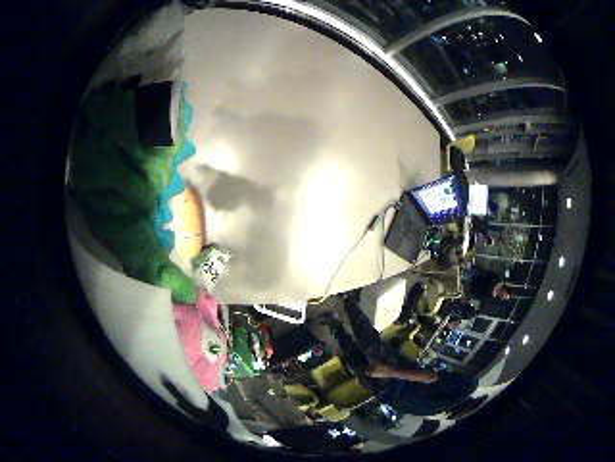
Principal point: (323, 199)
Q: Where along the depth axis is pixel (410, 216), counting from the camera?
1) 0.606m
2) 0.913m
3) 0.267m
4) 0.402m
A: 1
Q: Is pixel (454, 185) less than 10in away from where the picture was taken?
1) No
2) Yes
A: 1
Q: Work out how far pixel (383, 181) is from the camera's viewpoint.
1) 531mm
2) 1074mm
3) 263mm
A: 1
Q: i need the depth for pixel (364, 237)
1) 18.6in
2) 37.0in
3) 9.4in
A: 1
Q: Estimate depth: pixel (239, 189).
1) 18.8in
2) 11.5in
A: 2
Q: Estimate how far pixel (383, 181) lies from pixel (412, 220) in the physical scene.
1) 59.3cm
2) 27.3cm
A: 2
